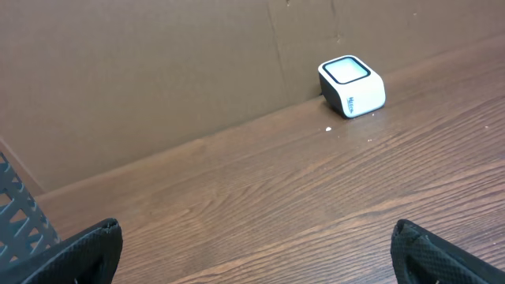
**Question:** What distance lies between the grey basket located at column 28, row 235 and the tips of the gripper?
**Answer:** Around 243 mm, I'd say.

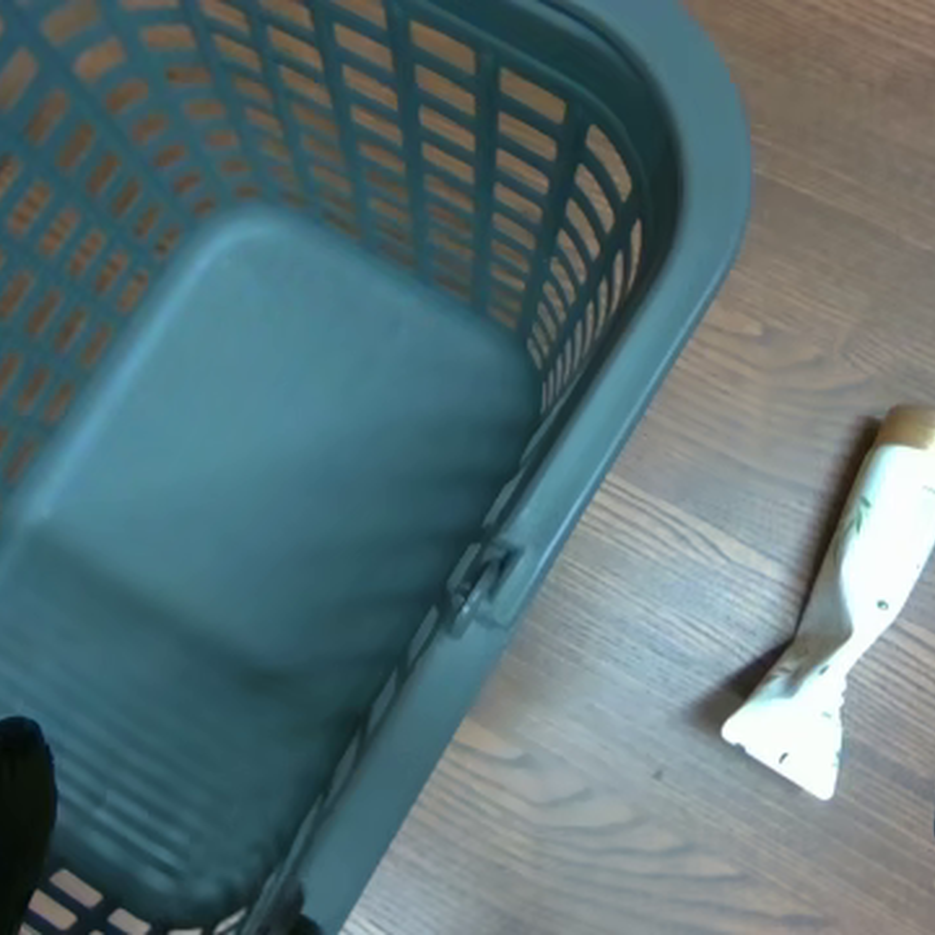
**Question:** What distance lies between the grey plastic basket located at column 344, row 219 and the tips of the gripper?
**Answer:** Around 424 mm, I'd say.

